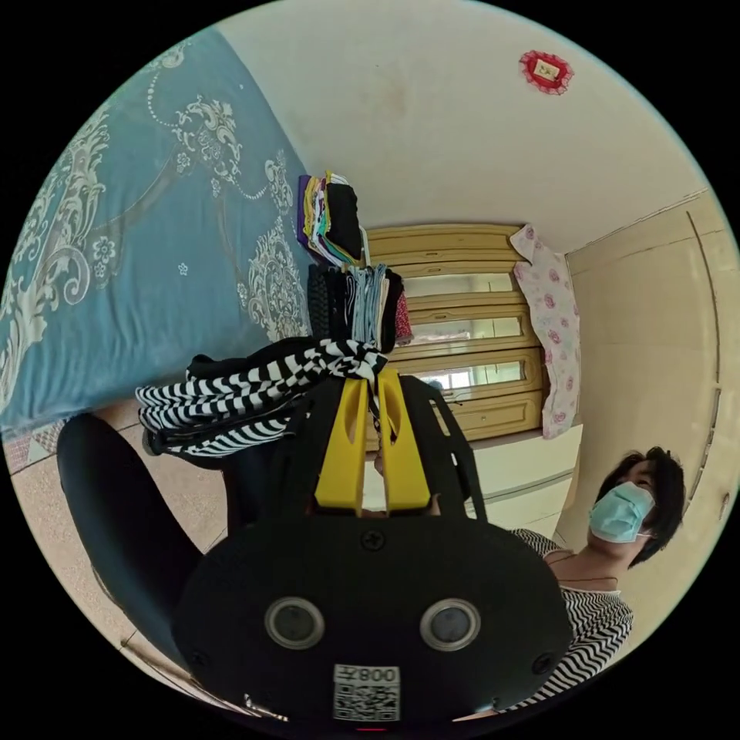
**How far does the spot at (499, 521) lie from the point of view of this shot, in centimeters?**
~184.4 centimeters

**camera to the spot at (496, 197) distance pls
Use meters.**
~1.157 meters

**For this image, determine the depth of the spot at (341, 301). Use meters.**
~0.918 meters

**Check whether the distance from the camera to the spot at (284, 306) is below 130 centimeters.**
Yes

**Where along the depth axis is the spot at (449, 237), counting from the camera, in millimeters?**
~1560 millimeters

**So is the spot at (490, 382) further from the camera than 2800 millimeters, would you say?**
No

